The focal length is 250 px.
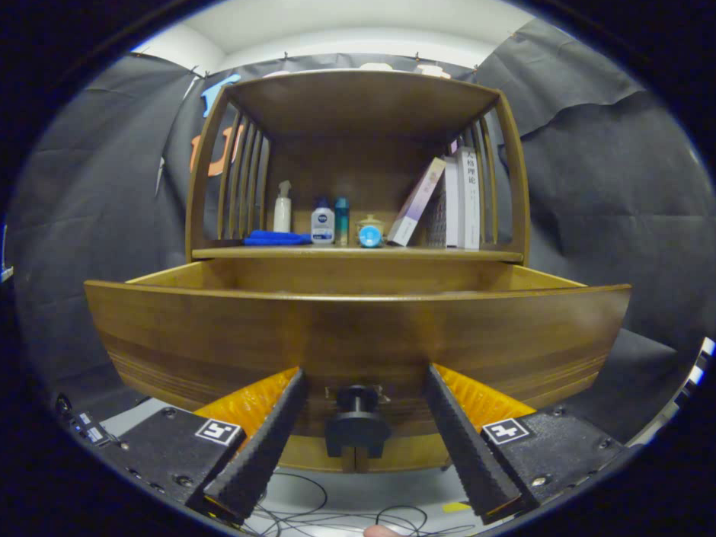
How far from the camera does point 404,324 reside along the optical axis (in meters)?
0.13

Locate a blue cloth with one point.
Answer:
(276, 238)

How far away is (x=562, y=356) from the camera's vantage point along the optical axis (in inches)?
5.66

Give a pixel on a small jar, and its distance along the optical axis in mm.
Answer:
[370, 232], 339 mm

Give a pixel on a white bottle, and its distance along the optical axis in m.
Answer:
[322,222], 0.609 m

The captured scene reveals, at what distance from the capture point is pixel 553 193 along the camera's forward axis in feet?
2.11

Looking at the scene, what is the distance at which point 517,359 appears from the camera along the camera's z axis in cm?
14.2

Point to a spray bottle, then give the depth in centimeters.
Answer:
[282,208], 59.9 centimeters

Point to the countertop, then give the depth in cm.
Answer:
(216,254), 32.5 cm

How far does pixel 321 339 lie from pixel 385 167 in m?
0.63

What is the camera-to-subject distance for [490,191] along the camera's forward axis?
1.358 feet

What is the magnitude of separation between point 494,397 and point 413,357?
2.41 inches

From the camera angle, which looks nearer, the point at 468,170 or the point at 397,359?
the point at 397,359

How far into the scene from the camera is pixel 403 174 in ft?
2.09

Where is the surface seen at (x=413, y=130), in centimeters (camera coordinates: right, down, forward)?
(14.4, -42.9, 55.0)

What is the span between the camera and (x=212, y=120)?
29.4cm

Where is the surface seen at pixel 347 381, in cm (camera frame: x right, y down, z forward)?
(-0.7, 8.3, 14.3)

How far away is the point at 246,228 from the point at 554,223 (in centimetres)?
99.6

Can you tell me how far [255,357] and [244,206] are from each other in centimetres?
47.9

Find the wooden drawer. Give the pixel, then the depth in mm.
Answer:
(353, 331), 135 mm

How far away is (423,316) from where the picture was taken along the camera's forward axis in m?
0.13

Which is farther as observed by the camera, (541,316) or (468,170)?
(468,170)

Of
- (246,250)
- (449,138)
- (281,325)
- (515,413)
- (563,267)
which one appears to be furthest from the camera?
(563,267)
